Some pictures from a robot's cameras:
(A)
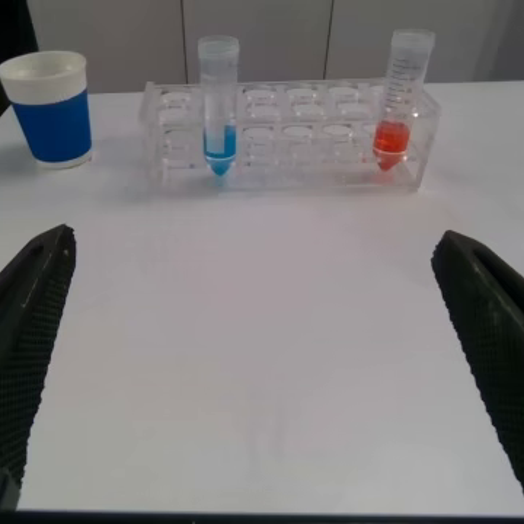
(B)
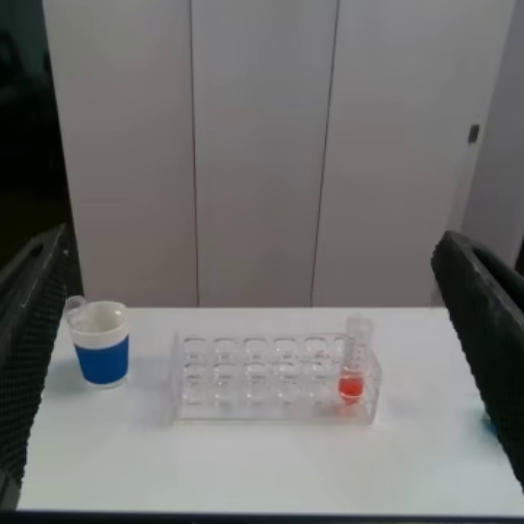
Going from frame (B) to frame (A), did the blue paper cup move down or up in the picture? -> up
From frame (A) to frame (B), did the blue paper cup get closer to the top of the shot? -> no
